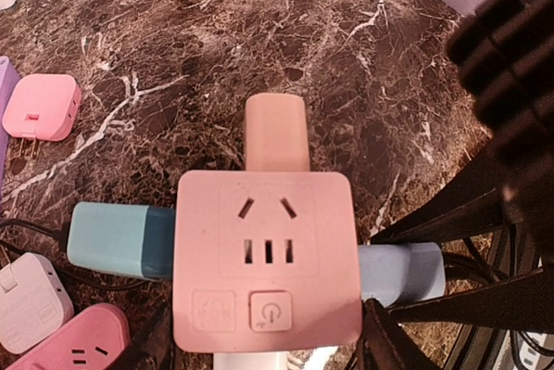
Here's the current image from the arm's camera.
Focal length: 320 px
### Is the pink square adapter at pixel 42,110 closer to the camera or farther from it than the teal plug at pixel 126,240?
farther

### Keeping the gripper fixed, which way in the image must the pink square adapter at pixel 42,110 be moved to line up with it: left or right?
right

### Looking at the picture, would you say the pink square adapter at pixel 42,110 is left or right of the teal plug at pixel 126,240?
left

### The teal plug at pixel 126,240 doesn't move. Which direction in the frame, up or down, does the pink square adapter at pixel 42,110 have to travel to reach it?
down

